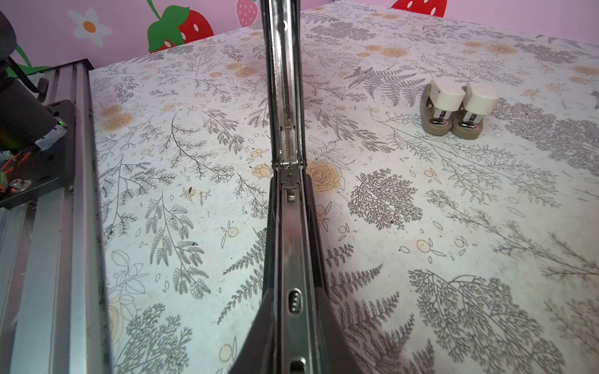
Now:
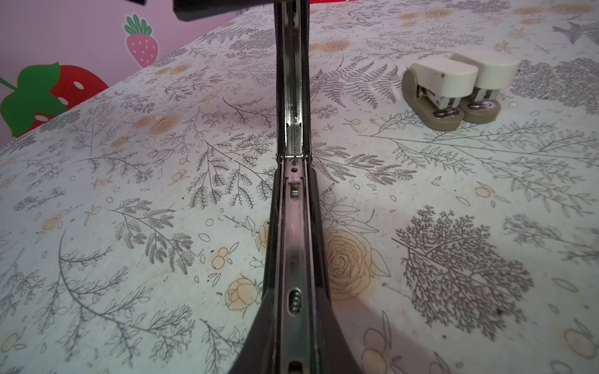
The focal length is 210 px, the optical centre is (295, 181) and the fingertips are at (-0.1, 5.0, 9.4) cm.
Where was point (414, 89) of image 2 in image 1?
[426, 100]
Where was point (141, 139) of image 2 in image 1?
[229, 77]
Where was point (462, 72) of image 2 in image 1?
[452, 92]
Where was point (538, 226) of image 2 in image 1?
[447, 199]
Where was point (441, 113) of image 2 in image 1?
[435, 121]
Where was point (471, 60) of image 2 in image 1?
[467, 87]
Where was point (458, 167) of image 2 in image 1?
[424, 156]
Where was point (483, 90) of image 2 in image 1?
[469, 113]
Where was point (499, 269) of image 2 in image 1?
[407, 207]
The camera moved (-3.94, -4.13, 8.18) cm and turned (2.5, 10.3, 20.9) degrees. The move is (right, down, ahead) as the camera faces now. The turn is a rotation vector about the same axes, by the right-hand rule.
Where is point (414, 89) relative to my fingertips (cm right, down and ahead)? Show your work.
Same point in image 1: (426, 100)
Lens distortion: small
Without the rotation = (426, 100) rotated by (-2.5, -10.3, -20.9) degrees = (346, 85)
Parallax in x = 346 - 414 = -68 px
Pixels from centre = 346 - 295 = 51 px
Depth = (focal length * move right - pixels from centre * move ahead) / parallax = (210 * (-3.94) - 51 * 8.18) / (-68) = (-827.4 - 417.18) / (-68) = -1244.58 / (-68) = 18.3 cm
Right of the camera: about 10.4 cm
Down from the camera: about -7.5 cm
Offset = (right, down, depth) - fingertips = (10.4, -7.5, 18.3) - (-0.1, 5.0, 9.4) = (10.5, -12.5, 8.9) cm
If I closed now, would that point be between the fingertips? no
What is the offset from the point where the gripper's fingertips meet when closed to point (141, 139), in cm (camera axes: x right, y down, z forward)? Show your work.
Same point in image 1: (229, 77)
Lens distortion: small, but non-square pixels can throw off triangulation
Estimated depth: about 25.0 cm
Right of the camera: about -18.4 cm
Down from the camera: about -4.7 cm
Offset = (right, down, depth) - fingertips = (-18.4, -4.7, 25.0) - (-0.1, 5.0, 9.4) = (-18.3, -9.7, 15.6) cm
If I closed now, would that point be between the fingertips? no
